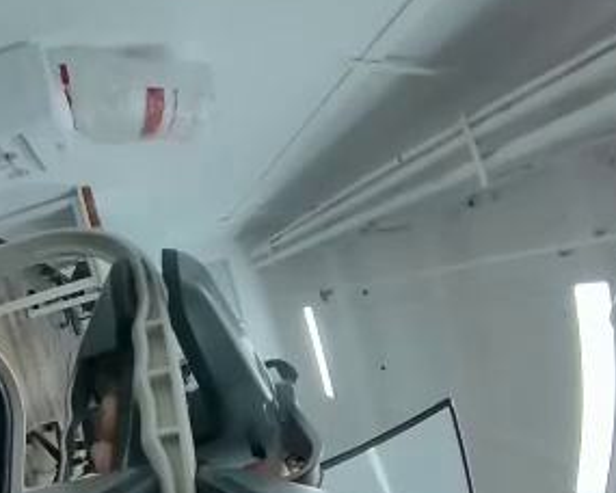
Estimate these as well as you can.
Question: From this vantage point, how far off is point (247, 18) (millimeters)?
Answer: 1026

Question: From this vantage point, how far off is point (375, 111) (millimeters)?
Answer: 2188

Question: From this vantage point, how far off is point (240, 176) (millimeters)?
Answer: 2481

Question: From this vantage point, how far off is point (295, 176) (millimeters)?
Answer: 2904

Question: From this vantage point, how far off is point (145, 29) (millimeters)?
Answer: 850

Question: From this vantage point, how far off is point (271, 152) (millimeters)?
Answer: 2268

